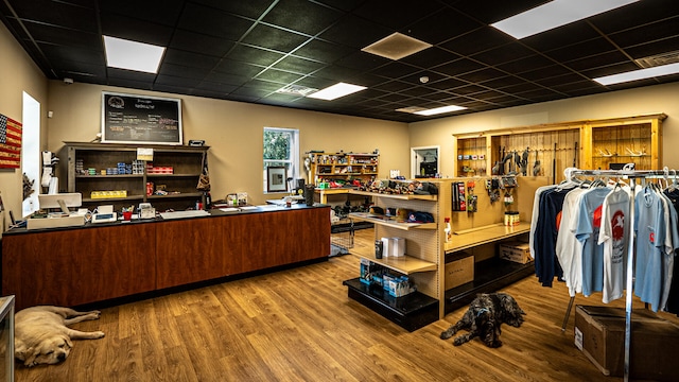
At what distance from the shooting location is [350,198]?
8.38 m

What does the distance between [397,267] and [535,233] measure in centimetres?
127

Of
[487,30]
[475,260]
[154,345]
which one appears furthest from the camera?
[475,260]

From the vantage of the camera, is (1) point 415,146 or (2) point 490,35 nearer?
(2) point 490,35

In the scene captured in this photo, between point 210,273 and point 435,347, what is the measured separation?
276 cm

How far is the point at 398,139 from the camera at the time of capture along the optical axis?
9.41m

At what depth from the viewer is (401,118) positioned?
887 cm

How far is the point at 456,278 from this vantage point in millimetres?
3473

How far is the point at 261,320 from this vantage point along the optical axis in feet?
10.2

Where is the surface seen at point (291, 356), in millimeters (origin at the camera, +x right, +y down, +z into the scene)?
(-379, 1294, 2527)

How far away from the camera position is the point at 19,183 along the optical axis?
11.9 feet

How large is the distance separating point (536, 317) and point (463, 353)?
3.64ft

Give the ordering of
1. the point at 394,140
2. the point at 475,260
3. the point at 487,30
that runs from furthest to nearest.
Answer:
the point at 394,140 → the point at 475,260 → the point at 487,30

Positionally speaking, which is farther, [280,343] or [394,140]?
[394,140]

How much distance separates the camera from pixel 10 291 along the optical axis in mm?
2979

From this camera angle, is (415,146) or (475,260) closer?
(475,260)

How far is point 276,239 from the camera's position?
14.8 feet

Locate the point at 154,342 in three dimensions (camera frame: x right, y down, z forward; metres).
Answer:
(-1.57, 1.28, 2.73)

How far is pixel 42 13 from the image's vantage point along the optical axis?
2.88m

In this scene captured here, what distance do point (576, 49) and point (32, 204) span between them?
7.20 meters

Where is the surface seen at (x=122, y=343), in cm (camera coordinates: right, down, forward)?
(-182, 128, 271)

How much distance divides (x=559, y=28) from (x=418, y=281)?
2.94m

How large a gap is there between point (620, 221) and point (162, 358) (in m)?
3.53
